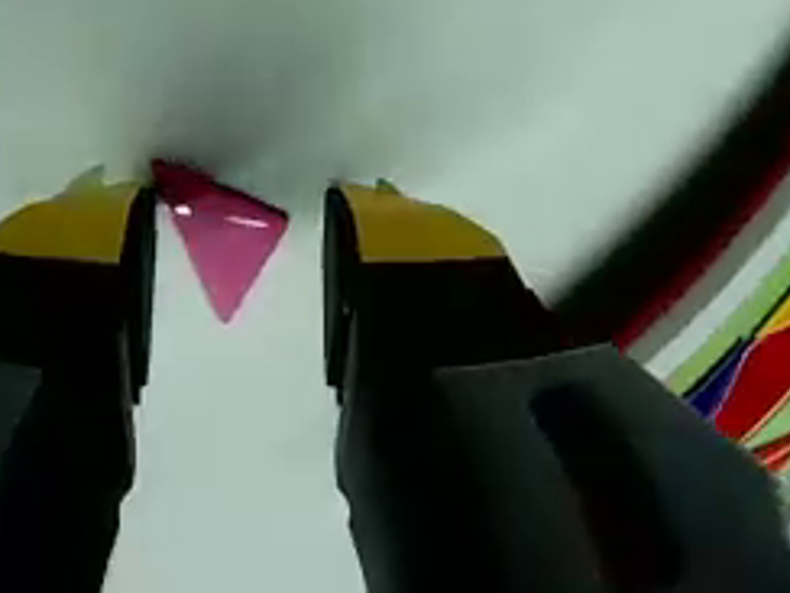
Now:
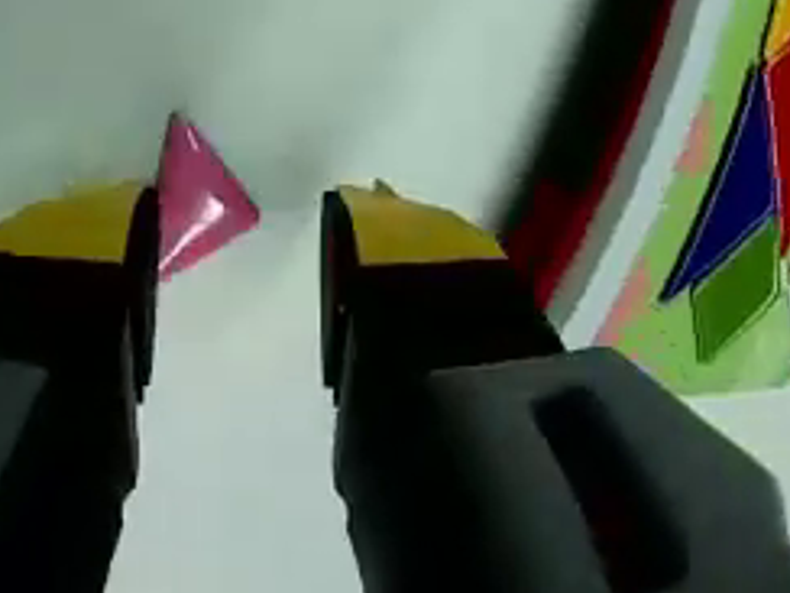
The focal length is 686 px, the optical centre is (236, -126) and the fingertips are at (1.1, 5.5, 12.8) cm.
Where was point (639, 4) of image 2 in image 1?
[693, 229]
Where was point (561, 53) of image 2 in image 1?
[611, 233]
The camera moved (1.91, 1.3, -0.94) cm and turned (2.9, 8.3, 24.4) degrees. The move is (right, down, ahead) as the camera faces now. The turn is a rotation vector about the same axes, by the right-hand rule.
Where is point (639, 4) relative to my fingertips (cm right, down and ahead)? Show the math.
In image 1: (693, 229)
Lens distortion: too large to triangulate
Depth by eye ≈ 14.9 cm
Right of the camera ≈ 10.1 cm
Down from the camera ≈ 3.3 cm
From the fingertips = (right, down, depth) − fingertips = (10.1, 3.3, 14.9) − (1.1, 5.5, 12.8) = (9.0, -2.2, 2.1) cm
Between the fingers? no
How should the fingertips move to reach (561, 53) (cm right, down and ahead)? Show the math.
In image 1: (611, 233)
Lens distortion: too large to triangulate
Depth by eye ≈ 14.5 cm
Right of the camera ≈ 7.7 cm
Down from the camera ≈ 4.2 cm
From the fingertips = (right, down, depth) − fingertips = (7.7, 4.2, 14.5) − (1.1, 5.5, 12.8) = (6.6, -1.3, 1.7) cm
Between the fingers? no
